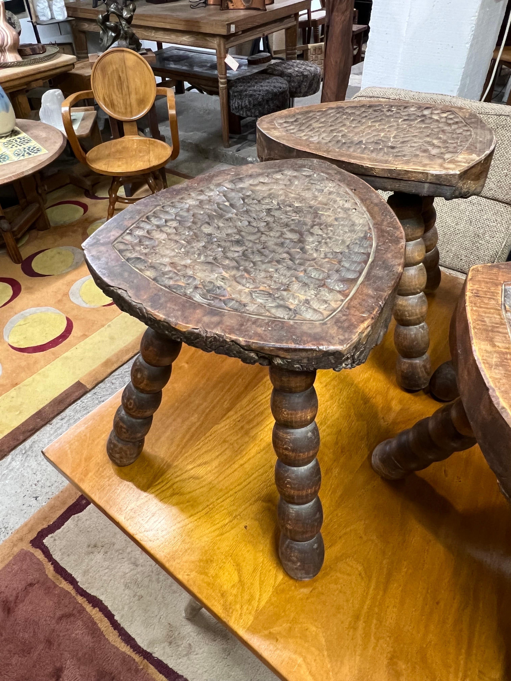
Looking through the camera, the bobbin turned leg at pixel 296,472 is about 77.1 cm away.
Seen from the camera, the spot at pixel 339,337 lies at a depth of 66.6 cm.
Comparing the spot at pixel 503,439 and the spot at pixel 469,551, the smaller distance from the camera belongs to the spot at pixel 503,439.
The camera sees the spot at pixel 346,530 at a depth of 92.3 cm.
The segment joining the spot at pixel 339,337 and the bobbin turned leg at pixel 296,472 has a length of 19.9 cm.
The real-world distance between the spot at pixel 469,551 and the spot at pixel 346,530 is approximately 17.6 cm.
